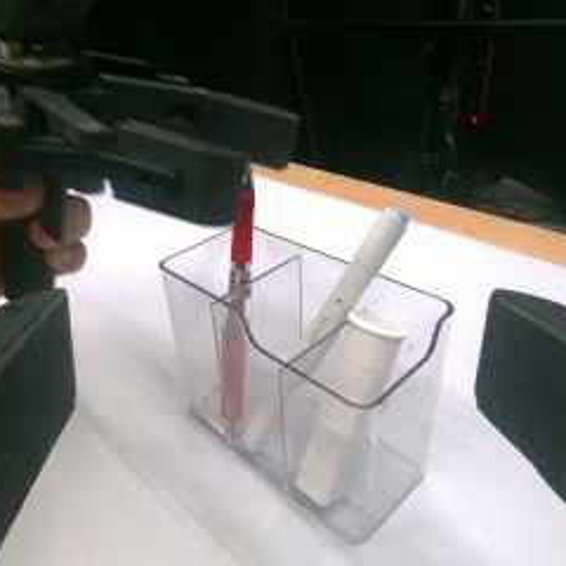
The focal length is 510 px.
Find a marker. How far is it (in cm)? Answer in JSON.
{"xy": [385, 232], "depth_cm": 21.6}
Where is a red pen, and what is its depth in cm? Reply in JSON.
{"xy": [234, 338], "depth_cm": 22.7}
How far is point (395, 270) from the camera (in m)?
0.43
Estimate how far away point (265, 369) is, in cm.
21.8
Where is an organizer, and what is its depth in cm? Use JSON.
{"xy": [340, 442], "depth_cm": 19.9}
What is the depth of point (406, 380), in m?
0.19
